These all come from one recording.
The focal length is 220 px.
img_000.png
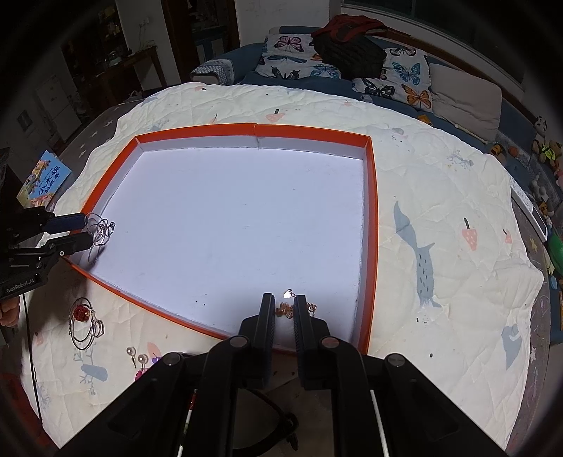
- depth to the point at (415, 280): 14.4 centimeters
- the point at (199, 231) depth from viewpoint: 17.2 centimeters
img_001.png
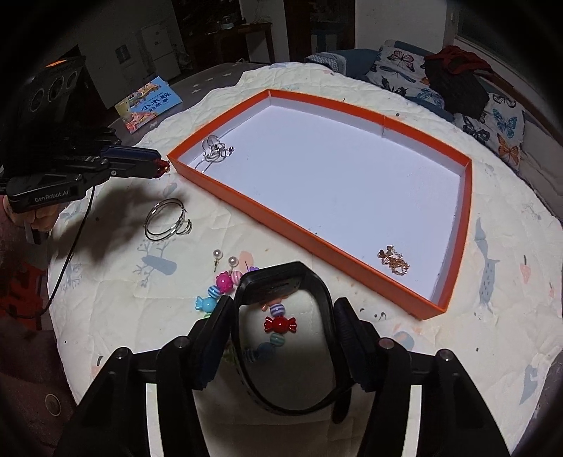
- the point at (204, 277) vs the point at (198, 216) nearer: the point at (204, 277)
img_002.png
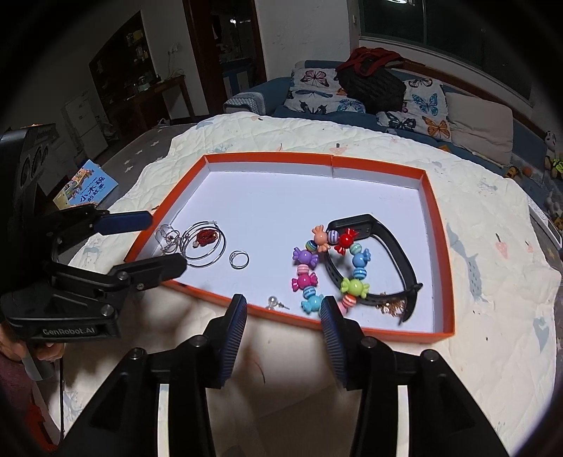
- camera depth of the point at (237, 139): 34.7 centimeters
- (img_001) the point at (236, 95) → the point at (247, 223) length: 29.5 centimeters
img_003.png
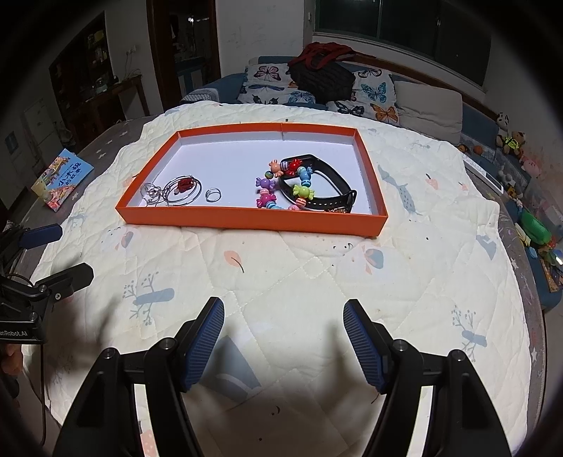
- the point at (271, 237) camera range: 20.2 centimeters
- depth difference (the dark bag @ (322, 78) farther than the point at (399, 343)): 110.6 centimeters
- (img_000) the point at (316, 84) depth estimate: 99.8 centimeters
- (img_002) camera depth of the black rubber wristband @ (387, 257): 17.7 centimeters
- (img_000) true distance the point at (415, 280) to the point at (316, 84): 128.2 centimeters
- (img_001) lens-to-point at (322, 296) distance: 13.4 centimeters
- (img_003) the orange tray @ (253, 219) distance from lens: 19.5 centimeters
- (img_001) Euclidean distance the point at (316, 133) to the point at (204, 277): 20.5 centimeters
